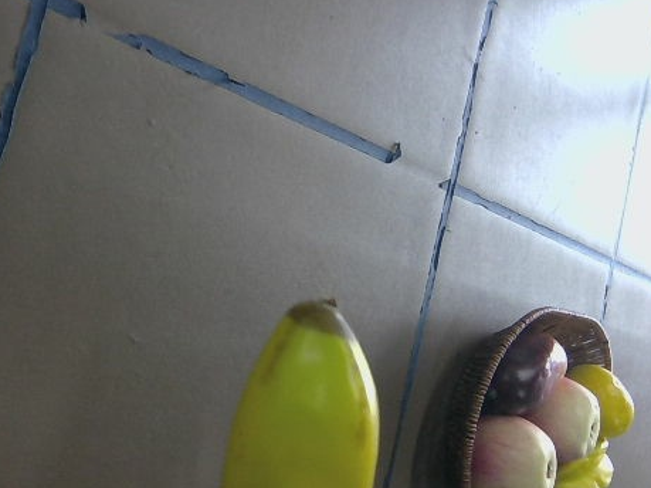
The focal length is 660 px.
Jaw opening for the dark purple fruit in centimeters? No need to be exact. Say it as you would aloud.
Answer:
five centimetres
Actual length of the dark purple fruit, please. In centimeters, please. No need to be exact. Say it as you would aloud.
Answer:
nine centimetres
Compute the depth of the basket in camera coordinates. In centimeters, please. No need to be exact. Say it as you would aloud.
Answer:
sixty-nine centimetres
